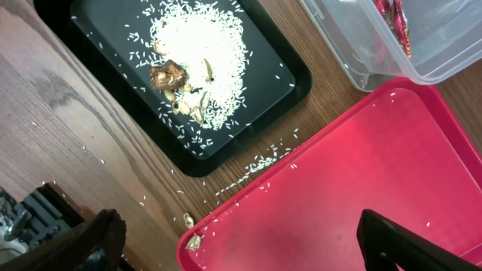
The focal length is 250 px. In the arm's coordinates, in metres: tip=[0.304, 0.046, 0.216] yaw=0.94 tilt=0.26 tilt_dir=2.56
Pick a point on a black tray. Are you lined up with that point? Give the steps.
Black tray: at (101, 17)
Where the gripper would land: (243, 127)
Gap right in the image: about -0.173 m
Gap up in the image: about 0.133 m
Image right, in the arm's axes = (cos(yaw), sin(yaw)) = (cos(0.94), sin(0.94)) = (0.590, 0.808)
Image up, in the arm's axes = (-sin(yaw), cos(yaw)) = (-0.808, 0.590)
Move = gap right * image right + gap up * image up = -0.173 * (0.590, 0.808) + 0.133 * (-0.808, 0.590) = (-0.210, -0.061) m
Target = tip + move = (0.304, 0.046) + (-0.210, -0.061) = (0.094, -0.015) m
Length of the move = sqrt((-0.210)^2 + (-0.061)^2) = 0.219 m
Lined up (within 0.02 m)? 0.219 >= 0.02, so no
